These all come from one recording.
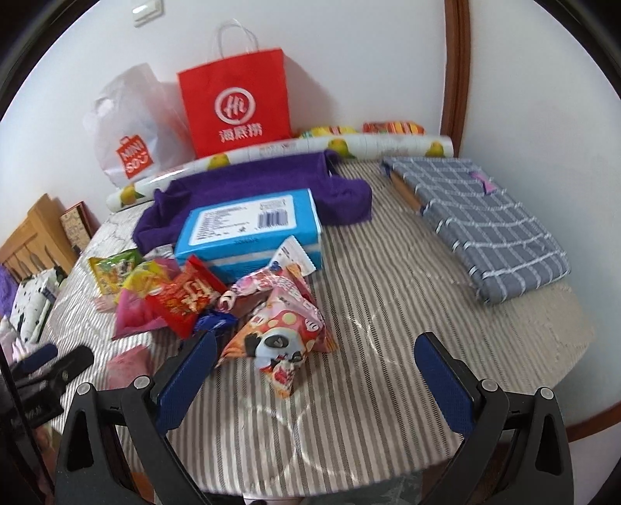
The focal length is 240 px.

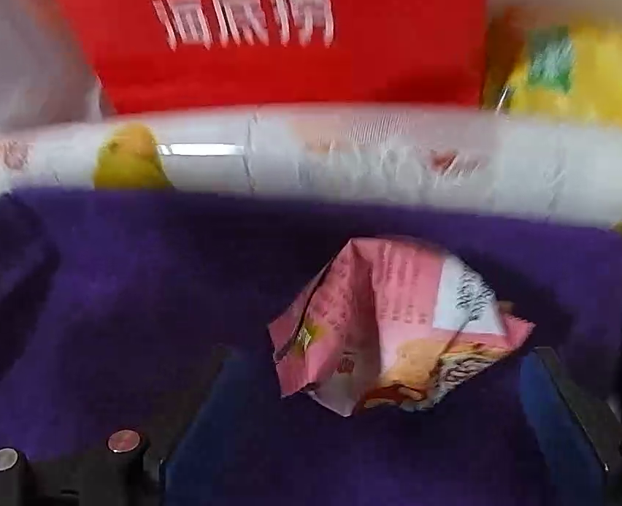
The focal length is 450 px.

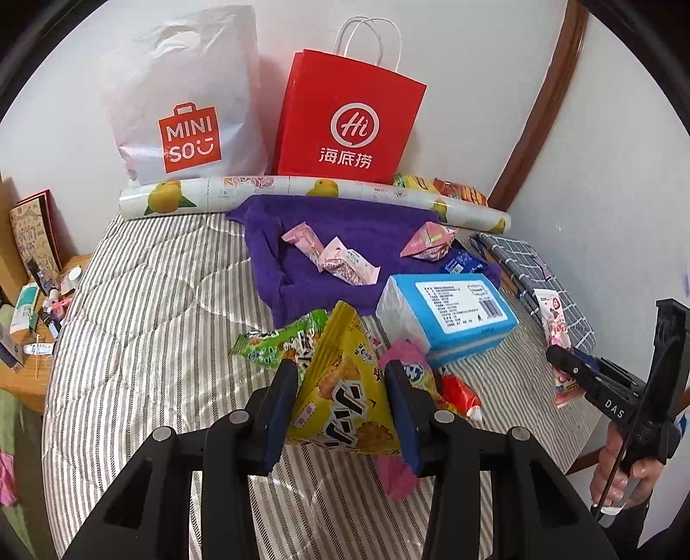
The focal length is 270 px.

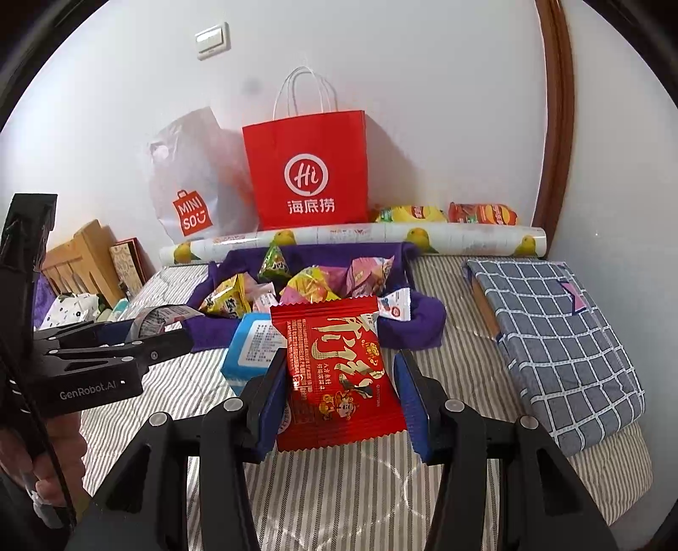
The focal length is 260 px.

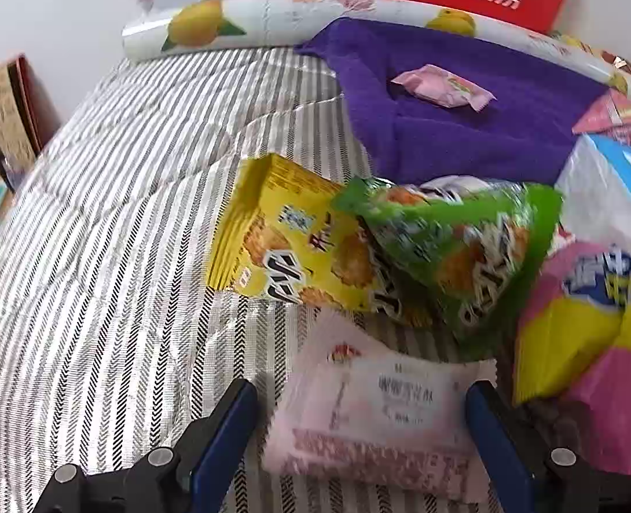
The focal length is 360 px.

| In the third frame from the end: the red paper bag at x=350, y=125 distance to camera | 37 cm. |
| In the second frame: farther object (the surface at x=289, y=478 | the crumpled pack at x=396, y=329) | The surface at x=289, y=478. |
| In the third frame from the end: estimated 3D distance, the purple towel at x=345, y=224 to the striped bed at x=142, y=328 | 33 cm. |
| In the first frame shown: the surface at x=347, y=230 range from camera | 32 cm. |
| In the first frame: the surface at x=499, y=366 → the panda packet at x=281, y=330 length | 21 cm. |
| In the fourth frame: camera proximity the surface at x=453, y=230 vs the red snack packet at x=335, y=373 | The red snack packet at x=335, y=373. |
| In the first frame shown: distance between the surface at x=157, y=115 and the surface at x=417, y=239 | 57 cm. |
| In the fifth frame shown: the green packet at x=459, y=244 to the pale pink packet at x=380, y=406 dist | 6 cm. |
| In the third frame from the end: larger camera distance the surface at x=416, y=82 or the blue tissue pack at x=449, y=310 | The surface at x=416, y=82. |
